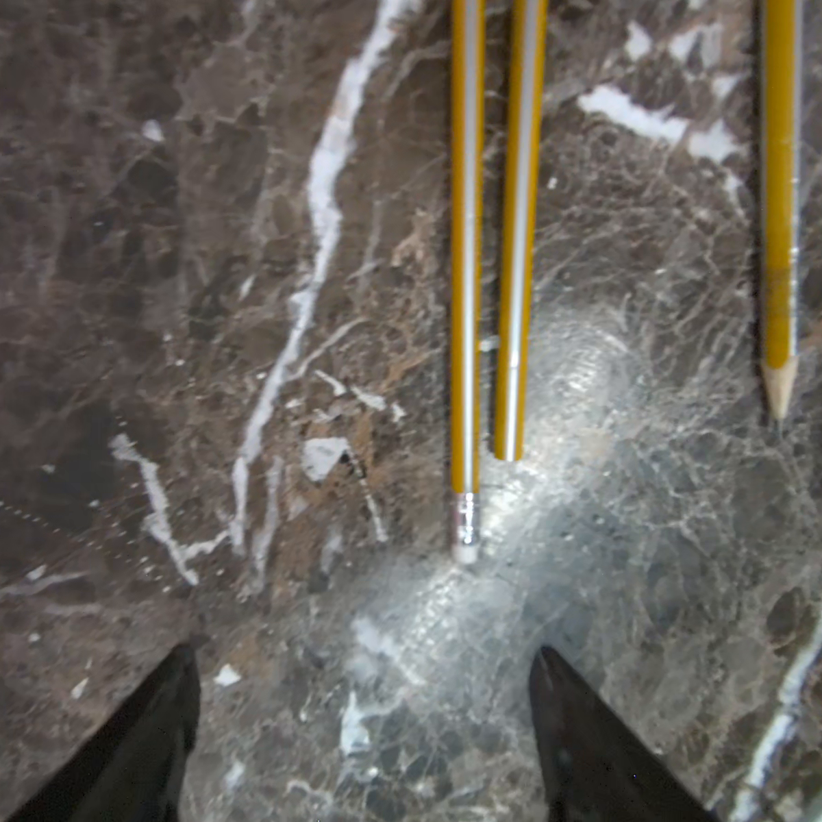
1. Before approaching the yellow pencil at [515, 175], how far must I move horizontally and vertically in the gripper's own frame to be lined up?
Right by 38 millimetres, then up by 85 millimetres
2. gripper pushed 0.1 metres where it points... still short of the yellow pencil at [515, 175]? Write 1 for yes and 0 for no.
0
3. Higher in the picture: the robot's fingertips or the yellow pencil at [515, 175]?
The yellow pencil at [515, 175]
